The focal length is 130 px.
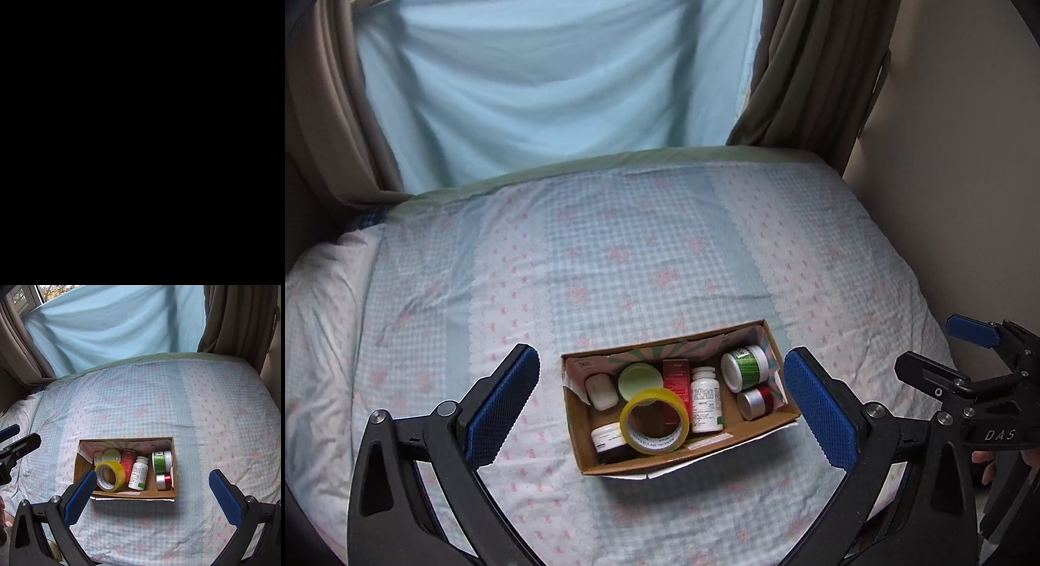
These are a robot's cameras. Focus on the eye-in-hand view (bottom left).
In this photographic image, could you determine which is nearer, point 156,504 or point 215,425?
point 156,504

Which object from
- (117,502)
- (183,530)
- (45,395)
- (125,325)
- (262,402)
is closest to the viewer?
(183,530)

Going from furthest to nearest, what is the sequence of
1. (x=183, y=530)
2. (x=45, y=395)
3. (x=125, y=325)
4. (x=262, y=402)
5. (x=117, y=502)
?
(x=45, y=395) → (x=125, y=325) → (x=262, y=402) → (x=117, y=502) → (x=183, y=530)

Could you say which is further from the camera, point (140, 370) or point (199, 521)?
point (140, 370)

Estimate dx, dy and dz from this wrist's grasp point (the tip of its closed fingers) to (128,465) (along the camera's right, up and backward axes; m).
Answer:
(-0.051, -0.082, -0.279)

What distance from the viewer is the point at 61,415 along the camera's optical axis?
0.640 m

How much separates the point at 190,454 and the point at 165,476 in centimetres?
12.8

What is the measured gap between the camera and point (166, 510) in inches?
13.58

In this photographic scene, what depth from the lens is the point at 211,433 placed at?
1.412 ft

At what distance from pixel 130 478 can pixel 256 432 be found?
512mm

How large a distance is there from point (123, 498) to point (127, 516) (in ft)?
0.379

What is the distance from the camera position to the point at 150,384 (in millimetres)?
594

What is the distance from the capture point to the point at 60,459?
510 mm

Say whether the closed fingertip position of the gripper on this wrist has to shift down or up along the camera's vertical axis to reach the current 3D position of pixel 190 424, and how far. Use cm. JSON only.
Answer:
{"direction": "up", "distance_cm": 4.9}

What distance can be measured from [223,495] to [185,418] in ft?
1.394

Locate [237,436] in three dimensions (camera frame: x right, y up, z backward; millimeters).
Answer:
(360, -37, -398)

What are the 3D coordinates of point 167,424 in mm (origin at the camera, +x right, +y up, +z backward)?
(97, 5, -483)

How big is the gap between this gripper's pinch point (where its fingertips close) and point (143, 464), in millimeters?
279

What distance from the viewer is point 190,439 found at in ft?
1.447

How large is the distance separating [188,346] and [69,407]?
91.5cm

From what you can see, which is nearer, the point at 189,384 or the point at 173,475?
the point at 173,475

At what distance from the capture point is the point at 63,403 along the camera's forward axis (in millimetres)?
683

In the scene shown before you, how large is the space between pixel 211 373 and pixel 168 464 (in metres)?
0.504

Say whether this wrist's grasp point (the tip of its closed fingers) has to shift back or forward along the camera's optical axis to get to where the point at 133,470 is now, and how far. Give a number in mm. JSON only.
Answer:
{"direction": "forward", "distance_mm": 264}

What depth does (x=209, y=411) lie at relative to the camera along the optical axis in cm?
46.9

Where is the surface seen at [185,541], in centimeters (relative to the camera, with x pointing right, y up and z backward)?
(13.1, -35.5, -27.3)

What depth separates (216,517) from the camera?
0.950 ft
